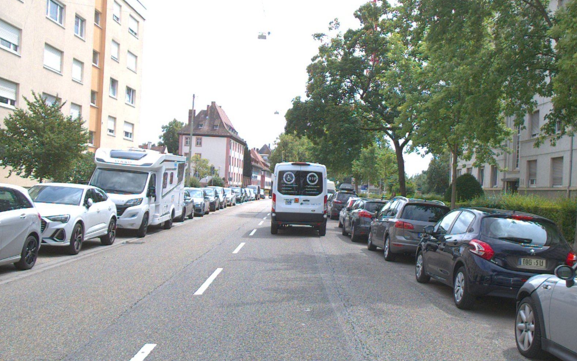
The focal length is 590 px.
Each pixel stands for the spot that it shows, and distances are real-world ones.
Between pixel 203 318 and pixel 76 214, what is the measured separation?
7.64 m

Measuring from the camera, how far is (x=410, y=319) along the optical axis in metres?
7.30

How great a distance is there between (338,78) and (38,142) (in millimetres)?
21590

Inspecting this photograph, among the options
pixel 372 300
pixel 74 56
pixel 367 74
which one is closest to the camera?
pixel 372 300

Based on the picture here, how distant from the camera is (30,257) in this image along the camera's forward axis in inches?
438

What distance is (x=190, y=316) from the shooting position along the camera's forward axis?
23.9 ft

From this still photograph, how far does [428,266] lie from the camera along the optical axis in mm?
10710

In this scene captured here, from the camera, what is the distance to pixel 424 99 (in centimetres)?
2690

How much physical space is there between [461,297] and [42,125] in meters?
26.0

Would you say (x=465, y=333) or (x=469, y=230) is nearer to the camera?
(x=465, y=333)

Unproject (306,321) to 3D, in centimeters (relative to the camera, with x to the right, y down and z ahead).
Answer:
(22, 160, 701)

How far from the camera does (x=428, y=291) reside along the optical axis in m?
9.98

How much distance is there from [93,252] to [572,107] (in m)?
12.6

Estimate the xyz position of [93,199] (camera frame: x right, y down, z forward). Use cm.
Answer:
(-483, 44, 1470)

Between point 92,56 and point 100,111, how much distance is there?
4.10 metres

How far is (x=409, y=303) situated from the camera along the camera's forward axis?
28.1 ft

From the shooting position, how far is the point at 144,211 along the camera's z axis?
18.8 metres

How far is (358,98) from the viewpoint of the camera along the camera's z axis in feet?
135

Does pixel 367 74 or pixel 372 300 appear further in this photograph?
pixel 367 74

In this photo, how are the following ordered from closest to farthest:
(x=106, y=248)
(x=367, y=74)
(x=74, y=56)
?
(x=106, y=248), (x=74, y=56), (x=367, y=74)

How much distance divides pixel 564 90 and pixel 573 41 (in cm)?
237

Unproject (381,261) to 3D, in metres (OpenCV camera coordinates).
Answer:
(2.23, 1.86, 14.04)

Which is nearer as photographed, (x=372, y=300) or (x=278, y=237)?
(x=372, y=300)
